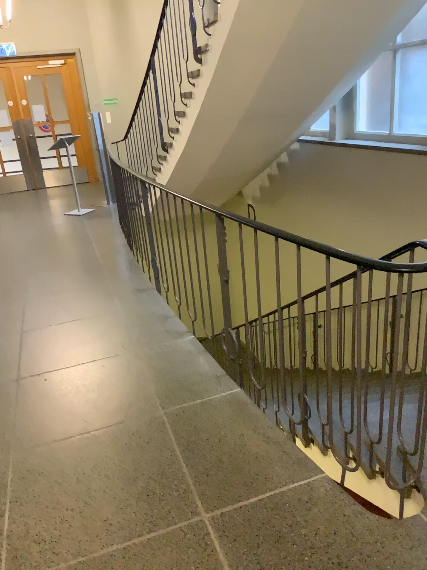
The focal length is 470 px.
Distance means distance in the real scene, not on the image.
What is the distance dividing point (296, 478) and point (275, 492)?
0.33 ft

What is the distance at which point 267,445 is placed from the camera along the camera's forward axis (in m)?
2.00

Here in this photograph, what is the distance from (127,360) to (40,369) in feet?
1.68

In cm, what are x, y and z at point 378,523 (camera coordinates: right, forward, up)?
(56, 160, -83)

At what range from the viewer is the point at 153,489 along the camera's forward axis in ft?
6.00

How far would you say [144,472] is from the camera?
75.7 inches

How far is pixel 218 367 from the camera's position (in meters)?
2.66

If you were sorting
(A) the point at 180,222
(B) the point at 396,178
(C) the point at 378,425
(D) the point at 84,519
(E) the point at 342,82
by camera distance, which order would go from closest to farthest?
(D) the point at 84,519 < (C) the point at 378,425 < (A) the point at 180,222 < (E) the point at 342,82 < (B) the point at 396,178

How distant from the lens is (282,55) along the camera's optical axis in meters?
3.58

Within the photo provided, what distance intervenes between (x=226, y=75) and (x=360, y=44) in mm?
1055

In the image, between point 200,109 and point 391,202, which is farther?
point 391,202

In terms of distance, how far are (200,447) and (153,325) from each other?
1293 millimetres

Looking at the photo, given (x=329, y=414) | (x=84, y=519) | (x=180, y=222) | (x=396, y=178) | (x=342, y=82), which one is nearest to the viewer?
(x=84, y=519)

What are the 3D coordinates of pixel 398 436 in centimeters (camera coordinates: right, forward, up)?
(69, 176, -59)

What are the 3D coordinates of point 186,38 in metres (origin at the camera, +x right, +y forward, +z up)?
(-0.23, 4.25, 2.17)

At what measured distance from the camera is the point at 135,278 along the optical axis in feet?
13.4

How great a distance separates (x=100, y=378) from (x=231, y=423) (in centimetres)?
85

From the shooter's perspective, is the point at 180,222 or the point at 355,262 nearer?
the point at 355,262

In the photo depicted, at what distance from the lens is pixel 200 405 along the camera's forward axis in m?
2.31

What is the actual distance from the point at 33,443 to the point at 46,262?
282 centimetres

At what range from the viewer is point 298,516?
5.43 ft

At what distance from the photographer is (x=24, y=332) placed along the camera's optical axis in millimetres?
3283

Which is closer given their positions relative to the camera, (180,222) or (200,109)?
(180,222)
